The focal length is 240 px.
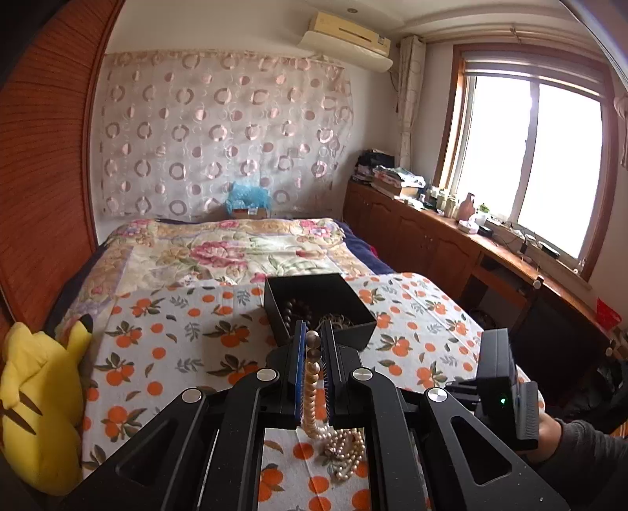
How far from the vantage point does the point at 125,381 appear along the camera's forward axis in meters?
0.207

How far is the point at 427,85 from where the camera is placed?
1629 mm

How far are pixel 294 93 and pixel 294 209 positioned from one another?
109.4cm

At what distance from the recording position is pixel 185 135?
1.526 metres

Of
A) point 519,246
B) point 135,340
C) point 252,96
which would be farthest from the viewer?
point 252,96

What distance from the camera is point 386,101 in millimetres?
1990

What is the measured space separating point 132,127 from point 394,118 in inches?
95.70

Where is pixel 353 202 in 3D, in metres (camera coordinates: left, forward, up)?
(-0.384, 2.297, 0.638)

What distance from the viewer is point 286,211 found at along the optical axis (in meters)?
2.214

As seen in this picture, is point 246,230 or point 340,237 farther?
point 340,237

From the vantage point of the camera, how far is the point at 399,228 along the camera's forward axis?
177.7 centimetres

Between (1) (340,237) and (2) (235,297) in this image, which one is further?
(1) (340,237)

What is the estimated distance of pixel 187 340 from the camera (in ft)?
0.964

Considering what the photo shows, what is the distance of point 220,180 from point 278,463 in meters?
2.075

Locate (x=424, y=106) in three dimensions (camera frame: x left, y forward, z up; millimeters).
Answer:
(-1049, 1737, 1520)

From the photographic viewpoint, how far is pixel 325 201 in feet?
7.607

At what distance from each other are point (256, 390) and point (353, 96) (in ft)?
8.153
